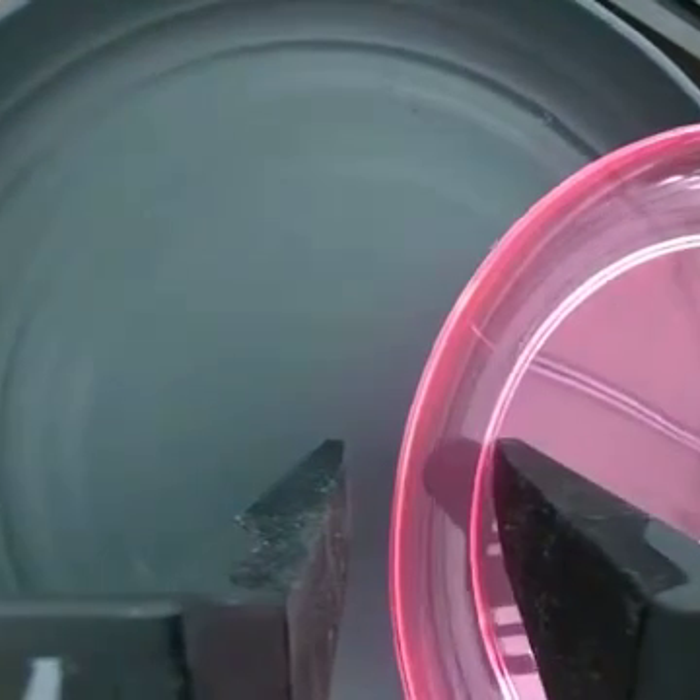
Please give the horizontal and the vertical move that line up the jaws with the black plate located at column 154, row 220.
Answer: Left 0.053 meters / up 0.037 meters.
Say the depth of the black plate.
Answer: 0.124 meters.
